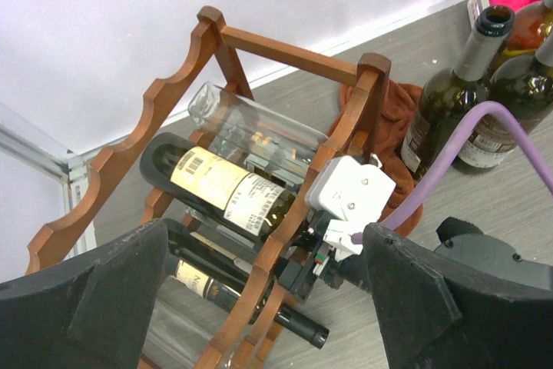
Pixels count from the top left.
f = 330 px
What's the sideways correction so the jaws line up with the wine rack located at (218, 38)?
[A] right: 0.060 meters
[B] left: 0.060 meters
[B] left: 0.060 meters
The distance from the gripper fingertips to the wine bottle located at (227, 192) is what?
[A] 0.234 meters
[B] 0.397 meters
[A] 0.234 meters
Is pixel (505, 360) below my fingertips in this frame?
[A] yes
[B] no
[A] yes
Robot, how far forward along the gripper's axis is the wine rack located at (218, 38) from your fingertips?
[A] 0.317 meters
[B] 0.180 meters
[A] 0.317 meters
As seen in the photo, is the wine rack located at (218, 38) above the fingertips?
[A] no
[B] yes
[B] yes
